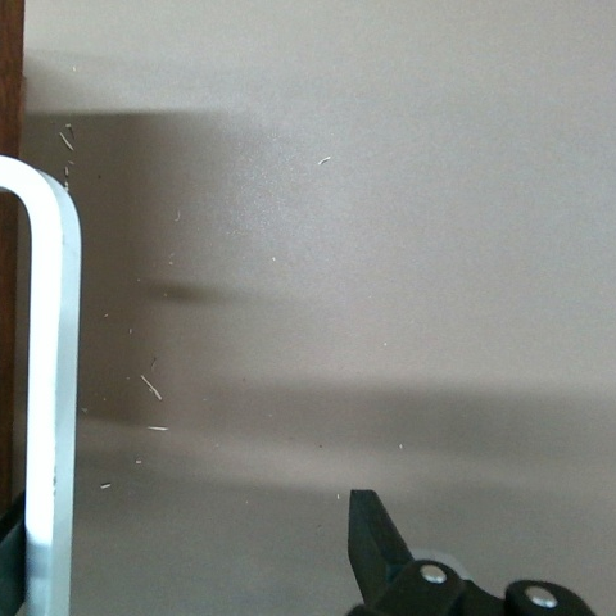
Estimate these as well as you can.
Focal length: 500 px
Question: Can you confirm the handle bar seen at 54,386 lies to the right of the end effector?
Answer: No

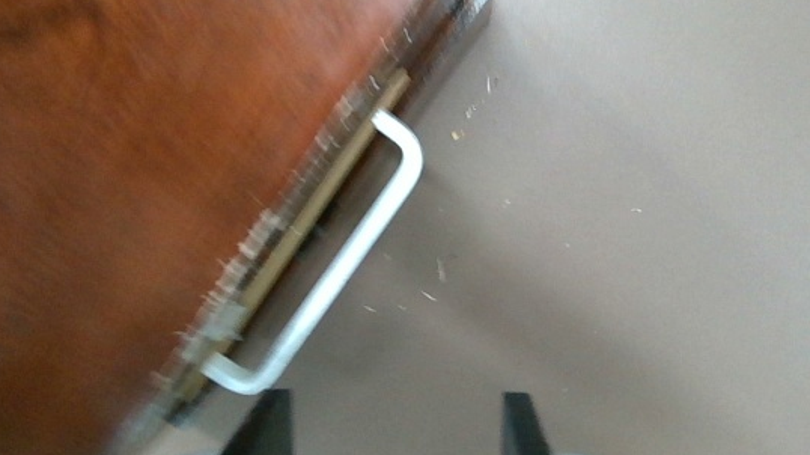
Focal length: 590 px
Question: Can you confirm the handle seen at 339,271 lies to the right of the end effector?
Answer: No

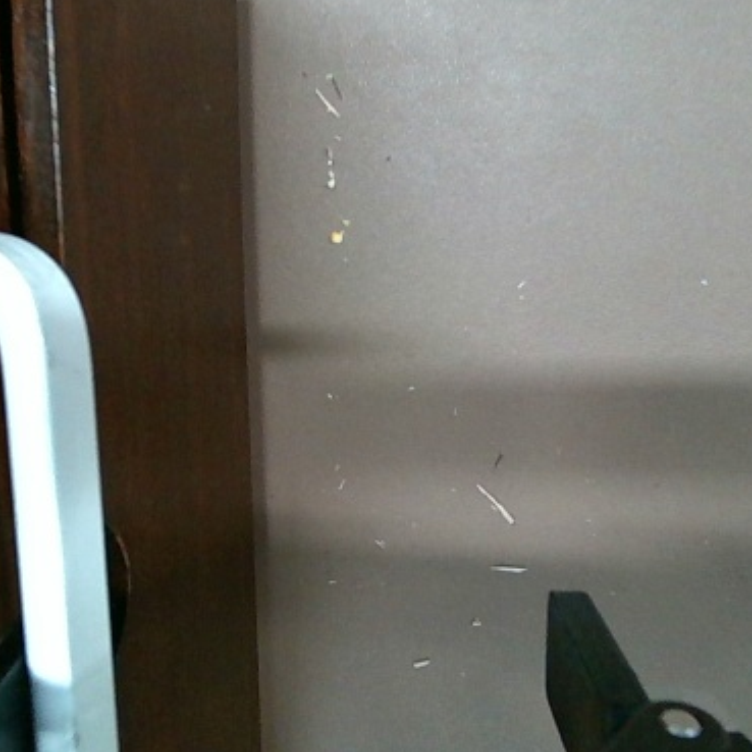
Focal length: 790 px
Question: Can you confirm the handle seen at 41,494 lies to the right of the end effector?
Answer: No

